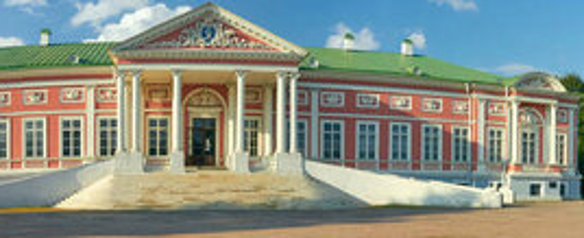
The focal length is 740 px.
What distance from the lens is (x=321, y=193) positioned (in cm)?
3310

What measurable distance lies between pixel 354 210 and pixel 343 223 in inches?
285

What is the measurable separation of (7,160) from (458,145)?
25.6m

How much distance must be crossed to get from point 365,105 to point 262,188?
38.9 ft

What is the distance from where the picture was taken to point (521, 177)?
43972mm

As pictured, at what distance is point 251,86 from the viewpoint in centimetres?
4062

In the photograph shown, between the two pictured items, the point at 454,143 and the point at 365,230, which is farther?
the point at 454,143

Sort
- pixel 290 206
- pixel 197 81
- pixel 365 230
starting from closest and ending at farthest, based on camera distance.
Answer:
pixel 365 230 → pixel 290 206 → pixel 197 81

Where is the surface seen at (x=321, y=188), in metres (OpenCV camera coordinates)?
(1.37, 3.16, 33.48)

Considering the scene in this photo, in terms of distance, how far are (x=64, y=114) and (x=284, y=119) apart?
40.7ft

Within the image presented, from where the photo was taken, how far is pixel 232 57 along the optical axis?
36333 millimetres

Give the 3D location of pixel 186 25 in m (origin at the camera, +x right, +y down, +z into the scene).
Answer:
(-5.08, -4.57, 36.47)

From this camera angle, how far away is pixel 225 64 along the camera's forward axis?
36.3 metres

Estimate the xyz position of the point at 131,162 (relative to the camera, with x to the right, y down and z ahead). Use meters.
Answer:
(-7.29, 1.99, 34.84)

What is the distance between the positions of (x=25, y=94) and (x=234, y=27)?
43.5 ft

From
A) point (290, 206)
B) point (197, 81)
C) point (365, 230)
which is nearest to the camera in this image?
point (365, 230)

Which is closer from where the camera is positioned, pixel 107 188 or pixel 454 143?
pixel 107 188

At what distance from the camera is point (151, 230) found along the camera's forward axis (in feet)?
68.8

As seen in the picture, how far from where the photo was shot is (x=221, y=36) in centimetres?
3653

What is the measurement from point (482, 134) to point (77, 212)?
2495cm

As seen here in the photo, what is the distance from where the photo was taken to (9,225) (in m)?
22.3

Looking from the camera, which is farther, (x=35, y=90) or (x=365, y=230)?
(x=35, y=90)

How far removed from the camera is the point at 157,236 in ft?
62.6
